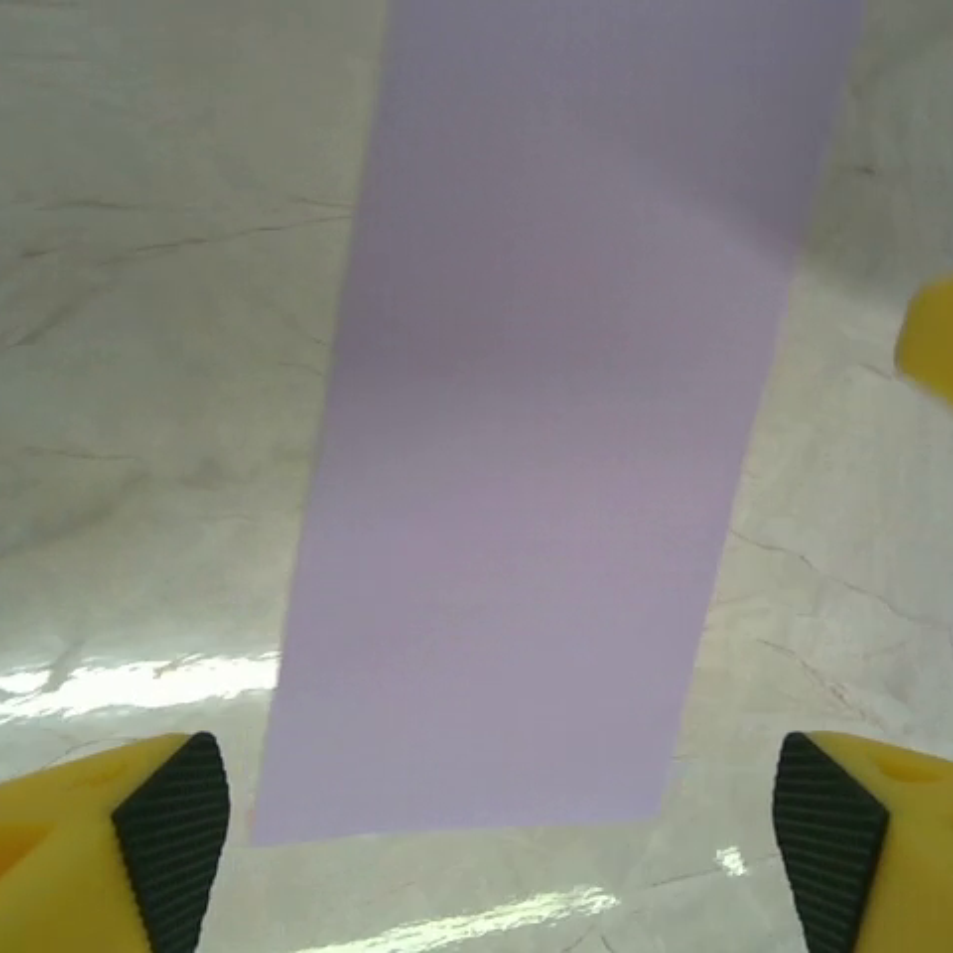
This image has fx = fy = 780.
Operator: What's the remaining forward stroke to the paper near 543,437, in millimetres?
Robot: About 77 mm.
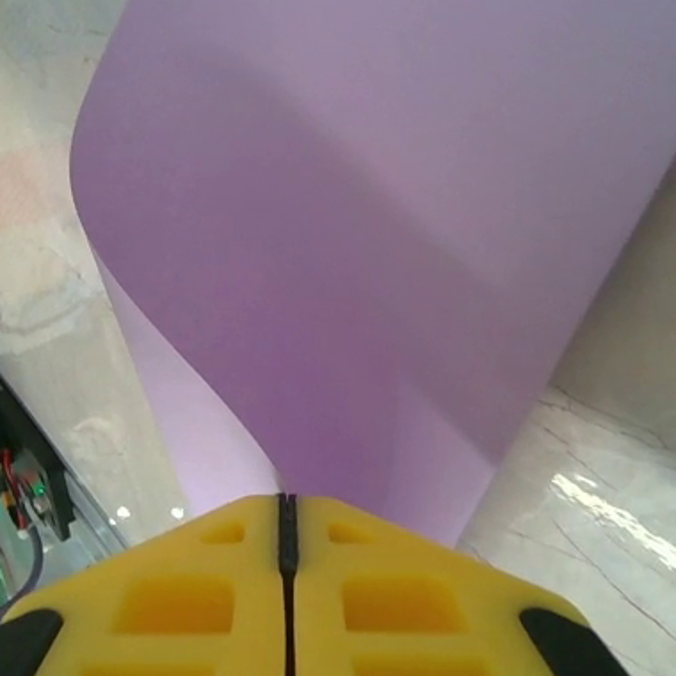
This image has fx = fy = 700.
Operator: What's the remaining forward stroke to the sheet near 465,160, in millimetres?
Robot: About 27 mm.
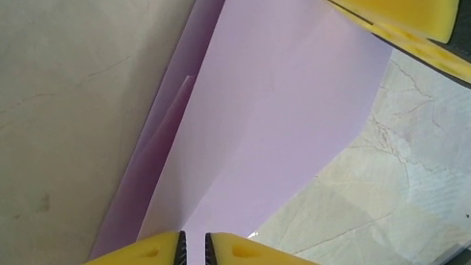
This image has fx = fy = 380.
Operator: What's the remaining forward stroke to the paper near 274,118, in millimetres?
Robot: About 40 mm.
